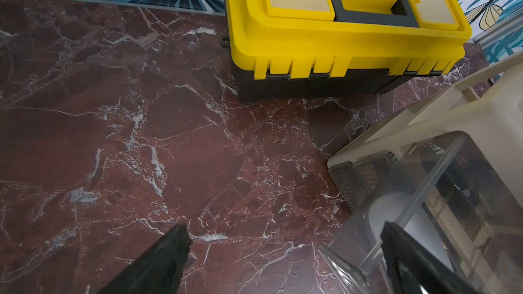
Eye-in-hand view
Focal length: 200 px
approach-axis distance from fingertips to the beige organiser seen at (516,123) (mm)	52
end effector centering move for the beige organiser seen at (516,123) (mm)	151 right, 27 up
